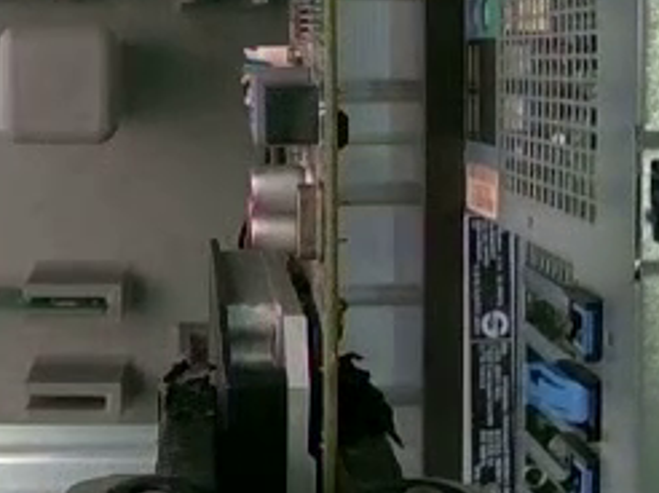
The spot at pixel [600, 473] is 0.147 m above the tabletop.
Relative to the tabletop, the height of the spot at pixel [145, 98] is 0.000 m.
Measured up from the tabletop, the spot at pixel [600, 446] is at 0.147 m.
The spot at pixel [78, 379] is 0.027 m above the tabletop.
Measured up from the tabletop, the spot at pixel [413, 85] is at 0.000 m.
